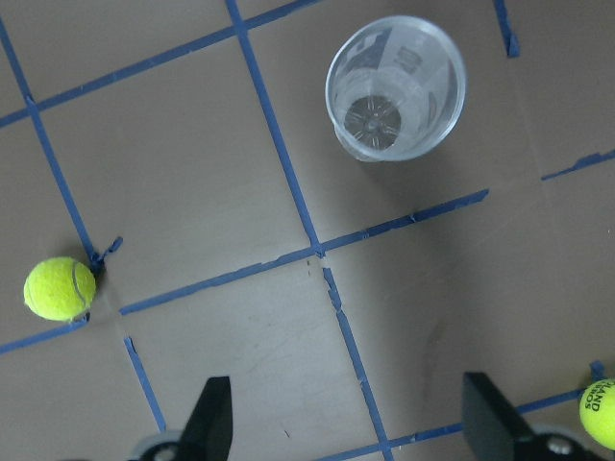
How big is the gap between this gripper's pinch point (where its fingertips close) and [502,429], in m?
0.058

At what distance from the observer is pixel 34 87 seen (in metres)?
0.467

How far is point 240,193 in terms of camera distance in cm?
46.9

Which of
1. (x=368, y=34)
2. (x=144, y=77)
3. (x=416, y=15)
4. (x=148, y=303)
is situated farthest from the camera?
(x=148, y=303)

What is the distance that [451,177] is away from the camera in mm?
451

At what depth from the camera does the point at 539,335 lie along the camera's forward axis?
46.9 cm

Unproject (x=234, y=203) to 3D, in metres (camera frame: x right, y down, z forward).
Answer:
(-0.081, -0.028, 0.471)

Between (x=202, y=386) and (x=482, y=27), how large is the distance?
0.479 m

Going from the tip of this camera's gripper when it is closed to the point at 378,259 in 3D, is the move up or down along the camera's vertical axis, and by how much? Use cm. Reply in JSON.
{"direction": "up", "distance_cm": 2.7}

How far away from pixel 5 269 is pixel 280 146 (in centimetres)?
34.4

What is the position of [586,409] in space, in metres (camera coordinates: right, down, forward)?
(0.275, 0.180, 0.442)

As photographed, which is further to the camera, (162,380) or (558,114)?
(162,380)

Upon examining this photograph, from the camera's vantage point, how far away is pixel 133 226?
1.585 feet

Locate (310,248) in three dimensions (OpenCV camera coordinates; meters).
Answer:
(-0.001, 0.020, 0.473)

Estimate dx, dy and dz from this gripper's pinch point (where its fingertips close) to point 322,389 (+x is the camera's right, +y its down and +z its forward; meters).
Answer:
(0.000, 0.120, 0.336)

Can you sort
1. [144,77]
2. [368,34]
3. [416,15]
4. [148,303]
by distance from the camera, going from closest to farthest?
[368,34] → [416,15] → [144,77] → [148,303]

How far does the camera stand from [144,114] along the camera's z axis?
0.463 metres

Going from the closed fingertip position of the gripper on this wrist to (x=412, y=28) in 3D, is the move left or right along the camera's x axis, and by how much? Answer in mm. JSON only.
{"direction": "right", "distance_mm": 51}

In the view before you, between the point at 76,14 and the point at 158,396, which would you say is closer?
the point at 76,14

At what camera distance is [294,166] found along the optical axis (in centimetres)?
46.1

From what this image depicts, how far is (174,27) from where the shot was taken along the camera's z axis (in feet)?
1.467

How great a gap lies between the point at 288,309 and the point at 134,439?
24.8 cm

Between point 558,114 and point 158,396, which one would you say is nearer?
point 558,114

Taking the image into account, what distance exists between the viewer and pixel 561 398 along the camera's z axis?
477mm

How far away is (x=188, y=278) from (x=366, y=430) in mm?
263

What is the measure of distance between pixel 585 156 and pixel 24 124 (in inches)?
22.85

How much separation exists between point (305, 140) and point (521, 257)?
253 millimetres
